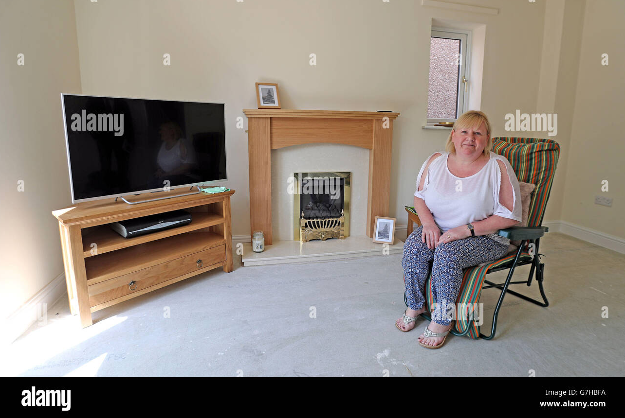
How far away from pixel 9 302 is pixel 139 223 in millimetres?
713

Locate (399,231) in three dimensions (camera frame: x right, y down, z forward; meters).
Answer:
(0.88, 0.23, 3.62)

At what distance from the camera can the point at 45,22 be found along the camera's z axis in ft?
6.94

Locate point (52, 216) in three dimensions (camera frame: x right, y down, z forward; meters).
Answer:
(-1.61, 0.05, 2.21)

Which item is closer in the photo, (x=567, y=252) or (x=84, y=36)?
(x=84, y=36)

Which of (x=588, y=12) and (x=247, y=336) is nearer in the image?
(x=247, y=336)

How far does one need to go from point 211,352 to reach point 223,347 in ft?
0.20

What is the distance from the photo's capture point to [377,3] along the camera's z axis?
3.15m

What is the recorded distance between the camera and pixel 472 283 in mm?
1779

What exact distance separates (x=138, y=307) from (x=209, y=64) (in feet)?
6.23

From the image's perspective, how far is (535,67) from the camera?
3722mm

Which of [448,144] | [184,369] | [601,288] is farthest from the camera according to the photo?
[601,288]

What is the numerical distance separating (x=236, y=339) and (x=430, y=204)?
1.27 metres

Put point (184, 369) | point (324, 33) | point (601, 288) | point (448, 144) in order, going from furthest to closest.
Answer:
1. point (324, 33)
2. point (601, 288)
3. point (448, 144)
4. point (184, 369)

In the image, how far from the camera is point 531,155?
201 cm

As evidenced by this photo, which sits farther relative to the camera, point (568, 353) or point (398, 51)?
point (398, 51)

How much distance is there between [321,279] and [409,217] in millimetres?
1151

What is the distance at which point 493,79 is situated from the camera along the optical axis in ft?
11.9

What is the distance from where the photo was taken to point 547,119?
146 inches

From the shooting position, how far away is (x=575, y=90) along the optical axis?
3614 millimetres

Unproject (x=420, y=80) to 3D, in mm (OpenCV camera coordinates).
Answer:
(1036, -1230, 3402)

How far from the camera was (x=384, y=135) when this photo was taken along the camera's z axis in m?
3.20

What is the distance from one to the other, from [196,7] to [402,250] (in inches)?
103
